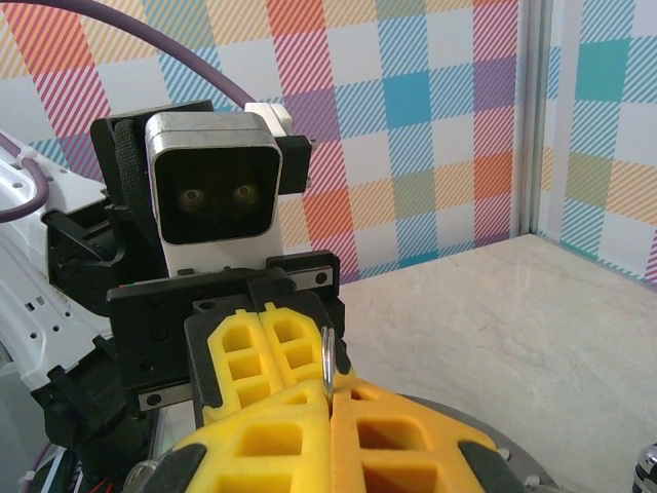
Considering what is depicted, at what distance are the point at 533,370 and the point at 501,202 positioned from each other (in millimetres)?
450

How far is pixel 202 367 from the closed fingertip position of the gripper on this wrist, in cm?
5.1

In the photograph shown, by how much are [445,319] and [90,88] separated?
0.626 meters

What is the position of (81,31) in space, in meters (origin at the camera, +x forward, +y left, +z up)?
(0.562, 0.341, 0.305)

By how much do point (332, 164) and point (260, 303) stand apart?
1.952ft

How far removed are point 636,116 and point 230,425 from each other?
745 millimetres

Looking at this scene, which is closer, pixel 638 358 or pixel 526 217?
pixel 638 358

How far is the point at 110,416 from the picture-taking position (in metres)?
0.391

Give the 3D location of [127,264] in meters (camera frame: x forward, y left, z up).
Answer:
(0.244, 0.119, -0.010)

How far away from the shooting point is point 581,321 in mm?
549

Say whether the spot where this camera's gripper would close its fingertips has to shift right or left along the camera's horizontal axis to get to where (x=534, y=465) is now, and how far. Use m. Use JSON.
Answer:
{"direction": "right", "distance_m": 0.197}

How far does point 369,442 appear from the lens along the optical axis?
73 mm

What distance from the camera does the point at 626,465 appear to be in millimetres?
365

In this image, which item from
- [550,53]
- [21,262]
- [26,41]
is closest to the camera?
[21,262]

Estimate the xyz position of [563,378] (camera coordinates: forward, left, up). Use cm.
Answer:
(46.6, -27.9, -15.2)

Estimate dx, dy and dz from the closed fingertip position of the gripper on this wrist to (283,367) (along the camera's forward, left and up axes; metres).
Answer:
(0.035, 0.014, -0.003)

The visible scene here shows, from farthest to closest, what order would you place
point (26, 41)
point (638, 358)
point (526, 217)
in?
point (526, 217)
point (26, 41)
point (638, 358)

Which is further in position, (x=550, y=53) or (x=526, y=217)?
(x=526, y=217)

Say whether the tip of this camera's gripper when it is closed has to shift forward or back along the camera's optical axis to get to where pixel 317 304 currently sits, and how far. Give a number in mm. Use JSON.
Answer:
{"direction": "forward", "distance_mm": 63}

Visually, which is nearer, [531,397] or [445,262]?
[531,397]

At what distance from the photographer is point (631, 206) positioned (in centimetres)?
63.2

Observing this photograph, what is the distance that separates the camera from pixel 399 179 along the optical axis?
2.505 ft

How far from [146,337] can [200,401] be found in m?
0.049

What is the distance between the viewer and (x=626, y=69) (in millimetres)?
592

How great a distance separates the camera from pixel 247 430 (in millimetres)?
70

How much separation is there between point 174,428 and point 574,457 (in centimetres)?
43.4

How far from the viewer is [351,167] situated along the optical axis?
2.398ft
